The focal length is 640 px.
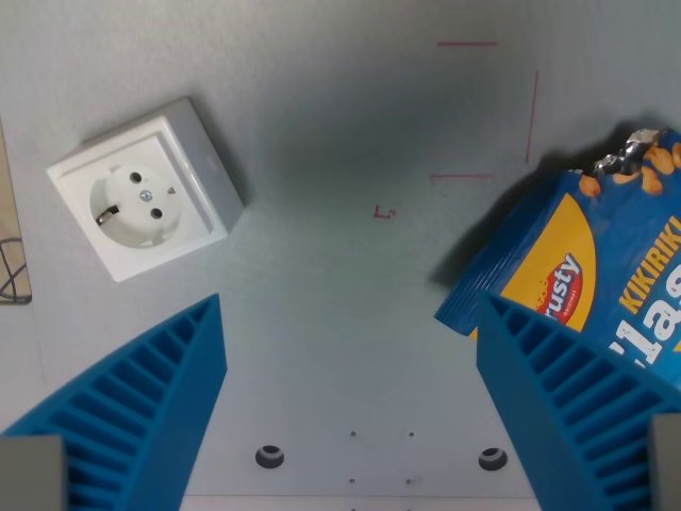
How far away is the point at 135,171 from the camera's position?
11.16 inches

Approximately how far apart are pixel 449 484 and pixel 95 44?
12.08 inches

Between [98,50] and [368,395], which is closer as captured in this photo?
[98,50]

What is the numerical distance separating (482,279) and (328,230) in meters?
0.080

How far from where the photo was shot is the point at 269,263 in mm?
333

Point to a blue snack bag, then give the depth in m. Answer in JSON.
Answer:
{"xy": [596, 256], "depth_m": 0.300}

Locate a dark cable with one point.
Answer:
(11, 261)

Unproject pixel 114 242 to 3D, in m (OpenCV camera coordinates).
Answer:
(-0.099, -0.012, 0.283)

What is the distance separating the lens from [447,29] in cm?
28.8

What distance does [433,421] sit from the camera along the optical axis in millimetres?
374

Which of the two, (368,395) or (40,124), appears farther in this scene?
(368,395)

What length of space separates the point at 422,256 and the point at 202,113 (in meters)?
0.129

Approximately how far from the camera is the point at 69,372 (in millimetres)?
358

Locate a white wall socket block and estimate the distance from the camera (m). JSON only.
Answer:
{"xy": [144, 192], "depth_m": 0.290}

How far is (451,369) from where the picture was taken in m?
0.360

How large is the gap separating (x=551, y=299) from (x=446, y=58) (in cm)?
12.3

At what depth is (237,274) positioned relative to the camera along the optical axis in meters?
0.335

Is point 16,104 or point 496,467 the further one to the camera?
point 496,467

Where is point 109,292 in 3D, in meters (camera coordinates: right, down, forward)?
(-0.121, 0.011, 0.339)

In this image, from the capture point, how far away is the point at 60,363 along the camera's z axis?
14.00 inches
